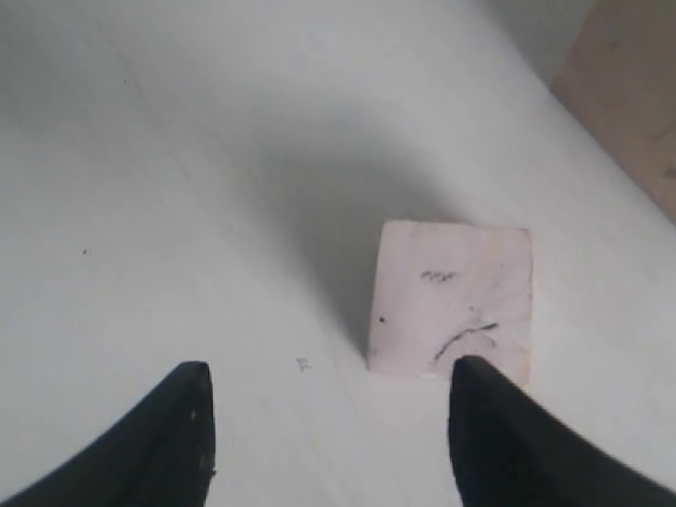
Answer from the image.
[request] what's the real distance point [468, 36] to point [195, 272]
[reply] 0.129 m
[request] So is point [300, 437] further from the camera than 0.085 m, would you say?
[reply] yes
[request] Please report the distance between the lens and point [468, 36].
[reply] 0.213 m
